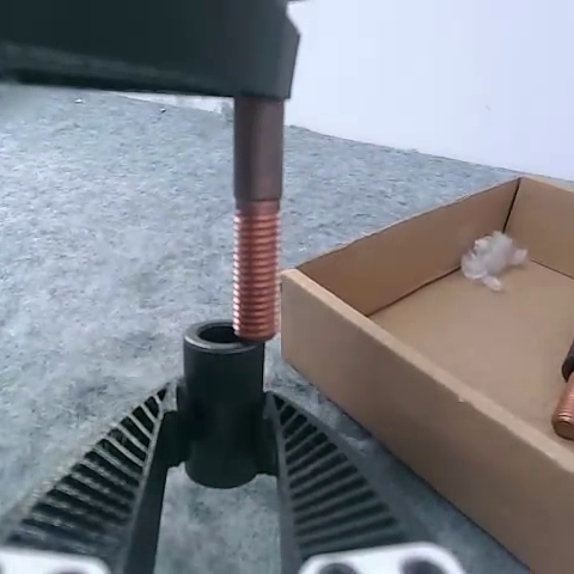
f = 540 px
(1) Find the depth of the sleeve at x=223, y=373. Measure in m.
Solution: 0.108 metres.
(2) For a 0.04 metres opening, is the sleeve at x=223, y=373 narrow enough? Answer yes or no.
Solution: Yes.
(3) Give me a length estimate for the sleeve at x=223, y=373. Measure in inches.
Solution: 1.4 inches.
